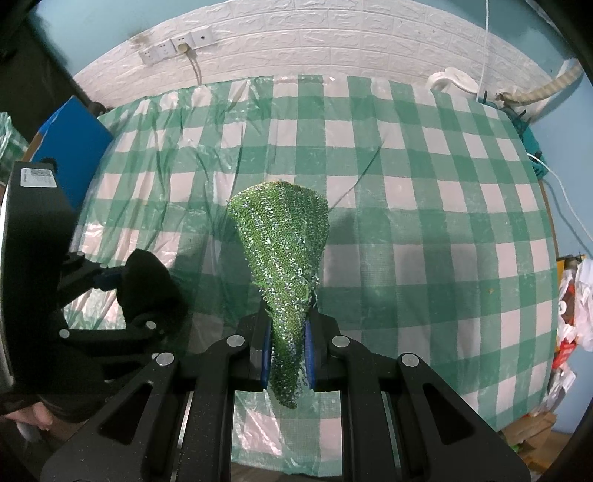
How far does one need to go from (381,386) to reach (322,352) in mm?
24

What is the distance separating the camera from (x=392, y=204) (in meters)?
0.191

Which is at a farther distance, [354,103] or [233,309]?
[354,103]

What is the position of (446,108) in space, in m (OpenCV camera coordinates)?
(0.200, -0.164, 0.198)

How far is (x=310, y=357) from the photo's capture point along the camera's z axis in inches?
2.84

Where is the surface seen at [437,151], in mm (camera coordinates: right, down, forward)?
(164, -97, 196)

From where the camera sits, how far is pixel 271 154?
21.7 cm

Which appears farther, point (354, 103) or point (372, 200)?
point (354, 103)

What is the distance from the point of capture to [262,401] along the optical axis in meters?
0.135

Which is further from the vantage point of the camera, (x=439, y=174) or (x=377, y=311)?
(x=439, y=174)

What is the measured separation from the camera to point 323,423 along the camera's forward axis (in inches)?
4.92

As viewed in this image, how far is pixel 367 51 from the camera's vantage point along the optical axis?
1.708ft

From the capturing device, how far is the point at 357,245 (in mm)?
184

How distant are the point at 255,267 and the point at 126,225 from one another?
0.627 feet

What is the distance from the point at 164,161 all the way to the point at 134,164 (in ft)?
0.150

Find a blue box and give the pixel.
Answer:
(74,141)

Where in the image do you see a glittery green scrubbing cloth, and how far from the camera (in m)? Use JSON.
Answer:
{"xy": [282, 252], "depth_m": 0.101}

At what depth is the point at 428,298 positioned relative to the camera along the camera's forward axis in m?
0.160

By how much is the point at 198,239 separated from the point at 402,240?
18.1 centimetres
